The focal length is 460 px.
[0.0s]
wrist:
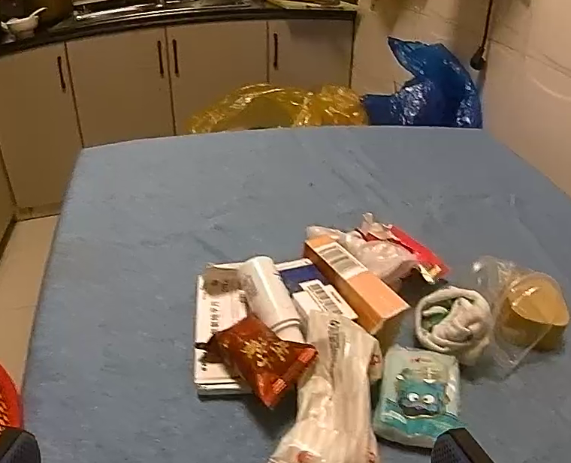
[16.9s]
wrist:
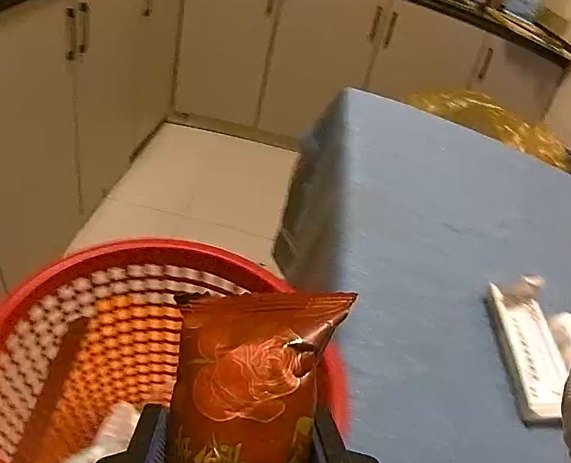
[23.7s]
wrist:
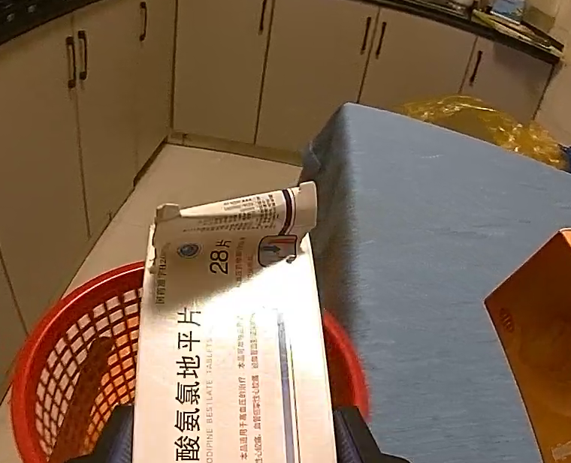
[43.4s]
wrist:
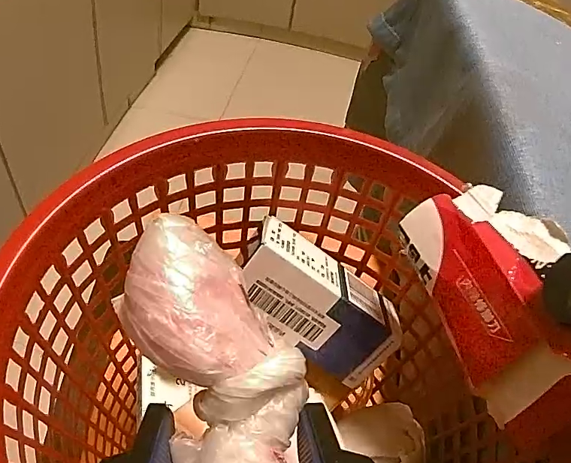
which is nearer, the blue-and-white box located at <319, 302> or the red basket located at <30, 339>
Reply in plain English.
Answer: I'd say the red basket.
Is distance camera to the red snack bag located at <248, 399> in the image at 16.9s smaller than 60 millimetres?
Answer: No
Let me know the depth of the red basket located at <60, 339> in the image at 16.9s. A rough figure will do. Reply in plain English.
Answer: It's about 283 millimetres away.
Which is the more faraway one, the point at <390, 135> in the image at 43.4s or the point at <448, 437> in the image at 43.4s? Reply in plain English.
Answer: That's the point at <390, 135> in the image at 43.4s.
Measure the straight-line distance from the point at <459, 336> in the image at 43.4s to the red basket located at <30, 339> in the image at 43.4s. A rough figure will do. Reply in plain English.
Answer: About 143 millimetres, straight-line.
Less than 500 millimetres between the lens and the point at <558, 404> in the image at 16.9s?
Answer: Yes
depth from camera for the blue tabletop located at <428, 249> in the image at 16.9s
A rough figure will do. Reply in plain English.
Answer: Roughly 377 millimetres from the viewpoint.
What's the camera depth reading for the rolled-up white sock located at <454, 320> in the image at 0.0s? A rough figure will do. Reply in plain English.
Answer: Depth: 325 millimetres.
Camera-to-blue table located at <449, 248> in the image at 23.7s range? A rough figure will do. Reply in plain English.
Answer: The blue table located at <449, 248> in the image at 23.7s sits about 414 millimetres away.
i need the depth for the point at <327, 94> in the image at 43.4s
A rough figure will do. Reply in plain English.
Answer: The depth is 1512 millimetres.
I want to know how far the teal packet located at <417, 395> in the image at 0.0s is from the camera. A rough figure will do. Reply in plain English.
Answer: 295 millimetres, roughly.
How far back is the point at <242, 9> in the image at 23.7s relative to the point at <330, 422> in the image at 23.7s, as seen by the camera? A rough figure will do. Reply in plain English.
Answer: 1455 millimetres.
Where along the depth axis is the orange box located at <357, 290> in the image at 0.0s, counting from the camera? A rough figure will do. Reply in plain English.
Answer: Somewhere near 342 millimetres.
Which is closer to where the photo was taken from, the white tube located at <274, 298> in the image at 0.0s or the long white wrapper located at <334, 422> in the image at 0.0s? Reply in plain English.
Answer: That would be the long white wrapper.
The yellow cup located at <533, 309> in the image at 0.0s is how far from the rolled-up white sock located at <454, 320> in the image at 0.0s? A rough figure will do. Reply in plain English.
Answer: Approximately 98 millimetres.
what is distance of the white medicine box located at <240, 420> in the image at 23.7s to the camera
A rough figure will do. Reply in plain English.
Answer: 108 millimetres, roughly.
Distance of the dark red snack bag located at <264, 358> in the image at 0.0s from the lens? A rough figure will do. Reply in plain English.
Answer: The dark red snack bag located at <264, 358> in the image at 0.0s sits about 285 millimetres away.
